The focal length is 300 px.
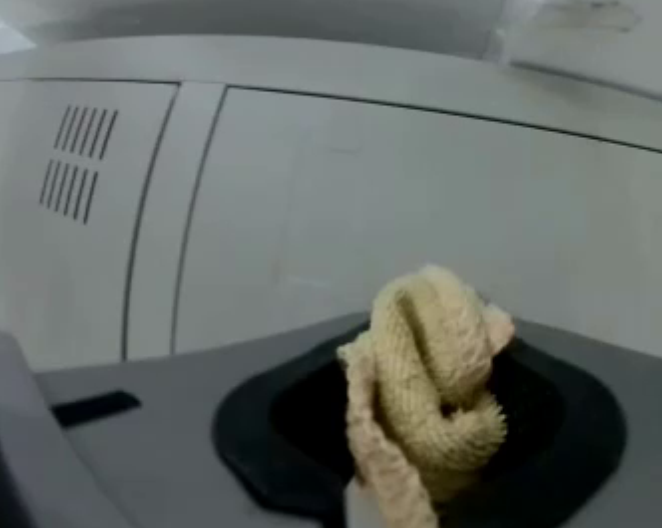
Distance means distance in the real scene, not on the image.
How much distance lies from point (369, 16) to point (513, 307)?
6.79 inches

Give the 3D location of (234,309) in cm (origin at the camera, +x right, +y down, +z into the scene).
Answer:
(-4.2, 2.0, 14.0)

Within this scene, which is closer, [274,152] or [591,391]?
[591,391]

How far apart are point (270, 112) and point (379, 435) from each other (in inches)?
5.24

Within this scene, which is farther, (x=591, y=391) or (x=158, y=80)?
(x=158, y=80)

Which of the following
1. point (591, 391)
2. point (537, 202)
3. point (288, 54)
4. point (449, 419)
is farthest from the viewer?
point (288, 54)

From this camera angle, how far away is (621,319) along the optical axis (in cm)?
10.0

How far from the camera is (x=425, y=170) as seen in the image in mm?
117

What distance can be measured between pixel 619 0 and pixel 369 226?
0.135 m

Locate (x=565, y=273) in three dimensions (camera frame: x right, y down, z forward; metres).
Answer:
(0.097, 0.010, 0.106)

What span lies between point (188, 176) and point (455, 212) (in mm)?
125

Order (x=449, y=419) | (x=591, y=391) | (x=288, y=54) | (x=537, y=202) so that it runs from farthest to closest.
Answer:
(x=288, y=54)
(x=537, y=202)
(x=449, y=419)
(x=591, y=391)

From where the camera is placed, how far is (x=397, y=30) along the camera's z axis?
0.139 meters

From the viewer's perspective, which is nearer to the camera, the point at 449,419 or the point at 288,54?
the point at 449,419

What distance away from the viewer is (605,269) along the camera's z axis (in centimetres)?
10.1

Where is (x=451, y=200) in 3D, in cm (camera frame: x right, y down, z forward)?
(4.9, -2.5, 11.5)

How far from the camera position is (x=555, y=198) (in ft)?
0.341

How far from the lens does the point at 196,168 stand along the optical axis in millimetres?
142

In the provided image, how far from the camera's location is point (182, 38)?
0.477 ft

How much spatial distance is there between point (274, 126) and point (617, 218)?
16.7 cm

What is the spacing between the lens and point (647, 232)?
9.3 centimetres

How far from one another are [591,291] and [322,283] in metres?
0.117

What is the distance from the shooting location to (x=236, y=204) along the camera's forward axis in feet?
0.452
